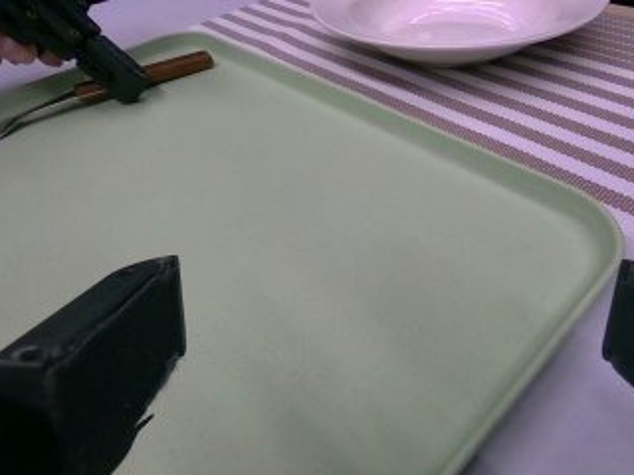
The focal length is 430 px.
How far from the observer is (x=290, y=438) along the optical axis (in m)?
0.135

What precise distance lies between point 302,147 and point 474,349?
14.8 cm

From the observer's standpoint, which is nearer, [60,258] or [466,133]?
[60,258]

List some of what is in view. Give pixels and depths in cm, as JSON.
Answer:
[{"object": "handle", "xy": [173, 66], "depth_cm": 32.7}]

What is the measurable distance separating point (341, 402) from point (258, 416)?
1.08 inches

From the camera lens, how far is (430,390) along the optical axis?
137 millimetres

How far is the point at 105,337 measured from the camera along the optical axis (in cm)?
6.5

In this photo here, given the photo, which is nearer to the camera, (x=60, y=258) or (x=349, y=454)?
(x=349, y=454)

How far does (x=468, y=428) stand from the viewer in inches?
5.00

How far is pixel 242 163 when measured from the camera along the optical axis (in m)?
0.243

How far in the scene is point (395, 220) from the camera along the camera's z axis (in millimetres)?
194

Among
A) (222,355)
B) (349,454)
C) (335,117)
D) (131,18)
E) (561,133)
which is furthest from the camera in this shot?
(131,18)

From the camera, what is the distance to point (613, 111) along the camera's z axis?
233mm

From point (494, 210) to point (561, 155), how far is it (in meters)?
0.061

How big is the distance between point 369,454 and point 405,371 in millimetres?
29

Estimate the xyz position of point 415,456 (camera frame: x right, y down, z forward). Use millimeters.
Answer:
(29, 65, 125)

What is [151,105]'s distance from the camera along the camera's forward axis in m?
0.307

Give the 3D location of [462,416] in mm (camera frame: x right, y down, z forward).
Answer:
(45, 56, 130)
